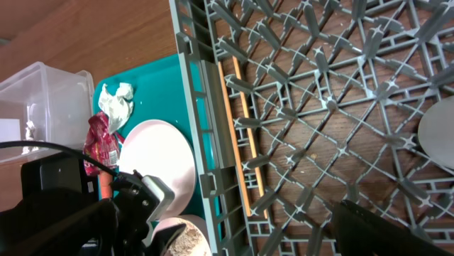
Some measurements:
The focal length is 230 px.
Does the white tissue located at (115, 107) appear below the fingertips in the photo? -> No.
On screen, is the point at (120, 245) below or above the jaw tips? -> In the shot, the point at (120, 245) is below the jaw tips.
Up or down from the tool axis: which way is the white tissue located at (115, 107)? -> Move down.
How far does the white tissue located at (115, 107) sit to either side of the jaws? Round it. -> Estimate: 9 inches left.
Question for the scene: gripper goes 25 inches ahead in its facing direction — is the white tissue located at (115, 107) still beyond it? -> no
